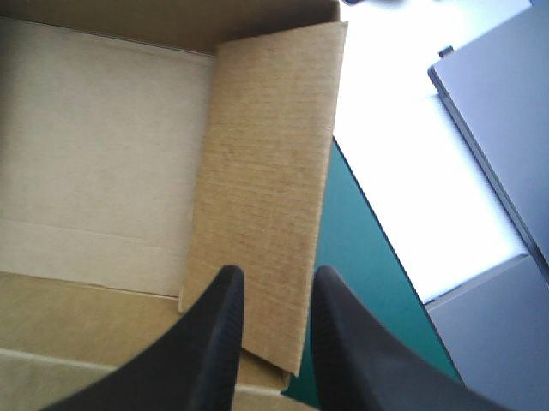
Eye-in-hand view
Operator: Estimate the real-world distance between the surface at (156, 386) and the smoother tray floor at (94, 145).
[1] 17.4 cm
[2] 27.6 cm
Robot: 2
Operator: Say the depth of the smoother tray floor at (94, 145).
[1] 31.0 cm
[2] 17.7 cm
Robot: 1
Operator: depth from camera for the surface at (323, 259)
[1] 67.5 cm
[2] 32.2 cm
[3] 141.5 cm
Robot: 2
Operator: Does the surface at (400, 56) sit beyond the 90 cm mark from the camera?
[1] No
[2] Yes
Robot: 1
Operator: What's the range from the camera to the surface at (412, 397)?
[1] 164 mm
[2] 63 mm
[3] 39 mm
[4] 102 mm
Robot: 2
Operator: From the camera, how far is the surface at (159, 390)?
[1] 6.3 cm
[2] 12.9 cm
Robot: 1
